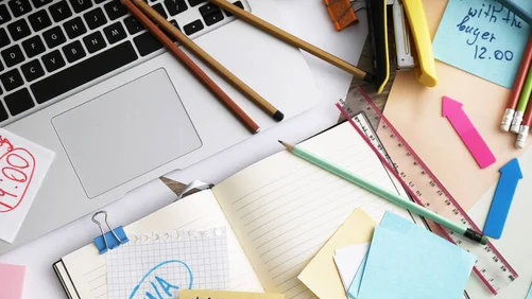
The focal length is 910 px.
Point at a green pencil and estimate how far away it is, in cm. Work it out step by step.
Position in the image: (387, 194)
Edges: (280, 141), (486, 243)
Size in pixels = √((486 − 280)² + (243 − 141)²) = 230 px
True size ≈ 17.6 cm
Distance from the camera = focal length × true size ÷ size in pixels = 910 × 17.6 ÷ 230 = 69.6 cm
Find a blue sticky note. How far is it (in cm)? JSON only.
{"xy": [412, 283], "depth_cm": 68.8}
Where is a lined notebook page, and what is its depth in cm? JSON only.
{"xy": [294, 235], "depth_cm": 69.0}
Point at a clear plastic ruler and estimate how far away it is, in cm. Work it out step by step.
Position in the image: (424, 186)
Edges: (347, 97), (507, 285)
Size in pixels = √((507 − 347)² + (285 − 97)²) = 247 px
True size ≈ 19.3 cm
Distance from the camera = focal length × true size ÷ size in pixels = 910 × 19.3 ÷ 247 = 71.1 cm
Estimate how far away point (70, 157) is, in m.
0.696
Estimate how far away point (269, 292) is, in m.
0.691
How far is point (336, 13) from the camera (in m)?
0.726
